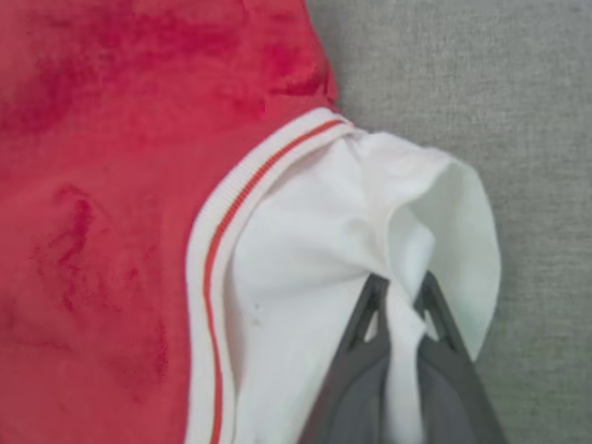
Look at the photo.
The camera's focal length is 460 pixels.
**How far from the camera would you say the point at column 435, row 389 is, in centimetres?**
6.8 centimetres or so.

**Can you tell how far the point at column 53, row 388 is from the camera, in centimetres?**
Roughly 16.8 centimetres.

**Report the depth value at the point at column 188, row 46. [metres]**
0.175 metres, roughly.

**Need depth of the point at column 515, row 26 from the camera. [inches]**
It's about 5.7 inches away.

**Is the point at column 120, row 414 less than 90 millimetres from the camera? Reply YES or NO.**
NO

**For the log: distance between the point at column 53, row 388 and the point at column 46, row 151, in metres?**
It comes to 0.088 metres.

